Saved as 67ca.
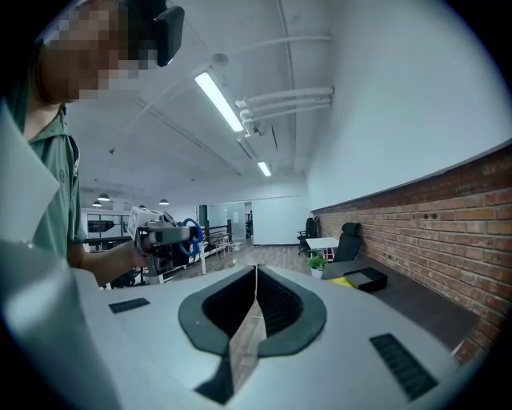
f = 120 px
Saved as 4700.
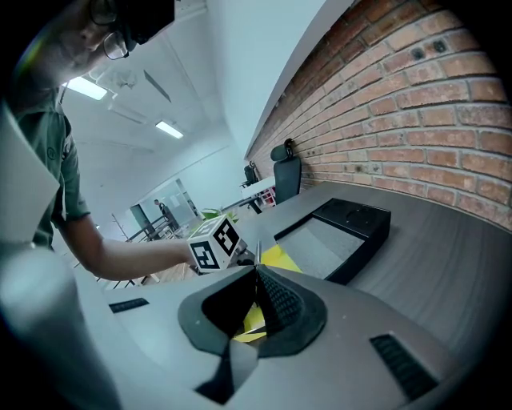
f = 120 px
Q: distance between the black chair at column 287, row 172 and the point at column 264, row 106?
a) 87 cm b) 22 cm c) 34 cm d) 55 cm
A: d)
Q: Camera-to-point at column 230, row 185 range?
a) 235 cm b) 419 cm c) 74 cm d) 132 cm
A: b)
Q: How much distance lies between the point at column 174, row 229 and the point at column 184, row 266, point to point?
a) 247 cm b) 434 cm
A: a)
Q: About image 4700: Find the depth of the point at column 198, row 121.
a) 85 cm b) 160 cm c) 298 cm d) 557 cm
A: c)
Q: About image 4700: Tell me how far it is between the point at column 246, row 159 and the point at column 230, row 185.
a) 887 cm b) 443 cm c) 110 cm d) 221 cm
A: c)
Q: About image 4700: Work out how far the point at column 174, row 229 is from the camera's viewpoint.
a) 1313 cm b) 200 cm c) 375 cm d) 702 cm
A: c)
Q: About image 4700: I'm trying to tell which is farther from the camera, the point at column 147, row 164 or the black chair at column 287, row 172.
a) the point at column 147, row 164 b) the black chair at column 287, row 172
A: a)
